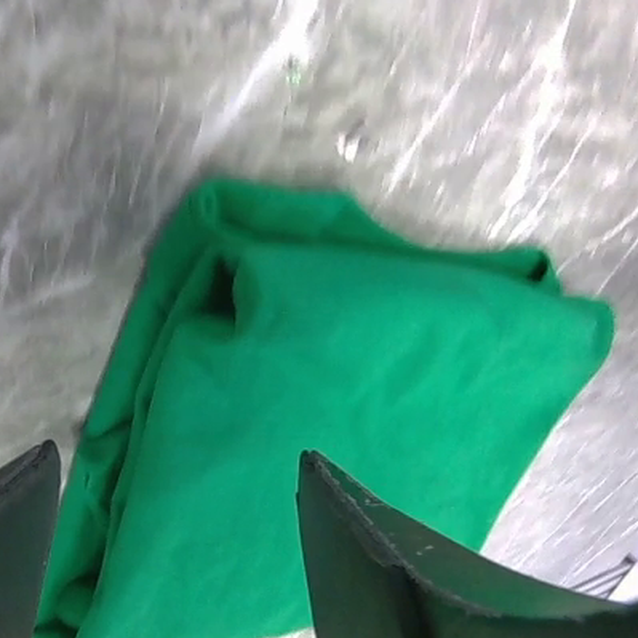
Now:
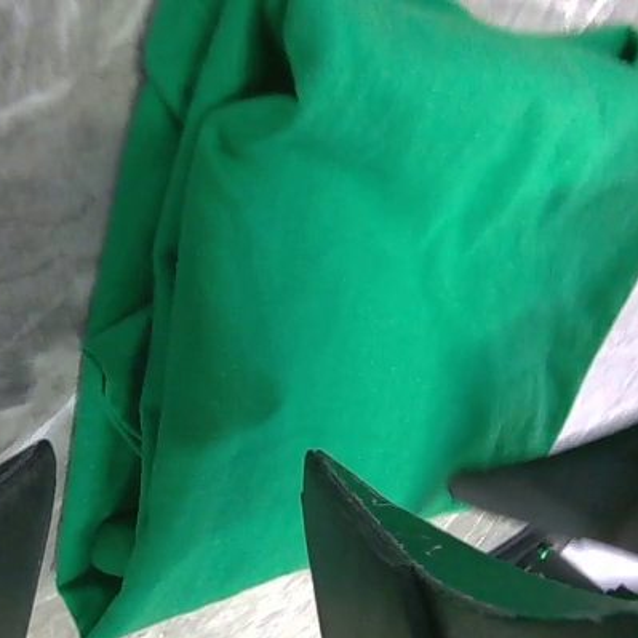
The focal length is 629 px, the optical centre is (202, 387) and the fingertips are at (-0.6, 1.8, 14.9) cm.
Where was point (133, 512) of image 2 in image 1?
[94, 577]
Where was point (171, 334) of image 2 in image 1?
[141, 452]
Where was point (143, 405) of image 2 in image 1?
[113, 498]
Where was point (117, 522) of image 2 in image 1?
[81, 583]
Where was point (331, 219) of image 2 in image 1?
[273, 383]
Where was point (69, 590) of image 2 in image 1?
[37, 633]
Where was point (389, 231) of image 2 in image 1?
[321, 392]
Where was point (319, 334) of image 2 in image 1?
[254, 467]
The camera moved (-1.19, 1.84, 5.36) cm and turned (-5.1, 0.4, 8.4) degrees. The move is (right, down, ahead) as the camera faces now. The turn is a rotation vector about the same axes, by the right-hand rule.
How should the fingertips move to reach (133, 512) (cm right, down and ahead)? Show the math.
In image 1: (94, 577)
Lens distortion: small
Corrected for the turn = (94, 577) rotated by (5.1, -0.4, -8.4) degrees = (116, 531)
Shift in y = 531 - 512 = 19 px
Pixels from centre = 531 - 387 = 144 px
Depth = (focal length × move down - pixels from centre × move ahead) / shift = (629 × 1.84 - 144 × 5.36) / 19 = (1157.36 - 771.84) / 19 = 385.52 / 19 = 20.3 cm
Right of the camera = (x - centre x) × depth / focal length = (133 - 202) × 20.3 / 629 = -2.2 cm
Down from the camera = (y - centre y) × depth / focal length = (512 - 387) × 20.3 / 629 = 4.0 cm
From the fingertips = (right, down, depth) - fingertips = (-2.2, 4.0, 20.3) - (-0.6, 1.8, 14.9) = (-1.6, 2.2, 5.4) cm
Between the fingers? no
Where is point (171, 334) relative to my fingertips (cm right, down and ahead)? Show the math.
In image 1: (141, 452)
Lens distortion: small
Corrected for the turn = (141, 452) rotated by (5.1, -0.4, -8.4) degrees = (143, 404)
Shift in y = 404 - 334 = 70 px
Pixels from centre = 404 - 387 = 17 px
Depth = (focal length × move down - pixels from centre × move ahead) / shift = (629 × 1.84 - 17 × 5.36) / 70 = (1157.36 - 91.12) / 70 = 1066.24 / 70 = 15.2 cm
Right of the camera = (x - centre x) × depth / focal length = (171 - 202) × 15.2 / 629 = -0.7 cm
Down from the camera = (y - centre y) × depth / focal length = (334 - 387) × 15.2 / 629 = -1.3 cm
From the fingertips = (right, down, depth) - fingertips = (-0.7, -1.3, 15.2) - (-0.6, 1.8, 14.9) = (-0.1, -3.1, 0.3) cm
Between the fingers? no
